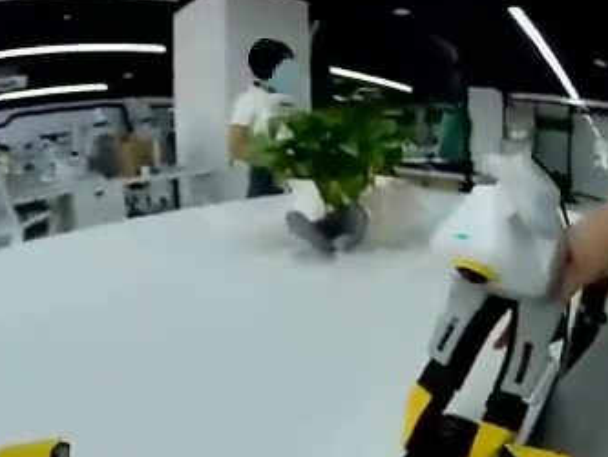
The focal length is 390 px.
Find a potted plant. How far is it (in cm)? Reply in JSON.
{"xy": [347, 143], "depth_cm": 73.1}
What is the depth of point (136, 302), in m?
0.547
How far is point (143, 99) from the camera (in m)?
4.784
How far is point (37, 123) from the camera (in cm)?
405.0
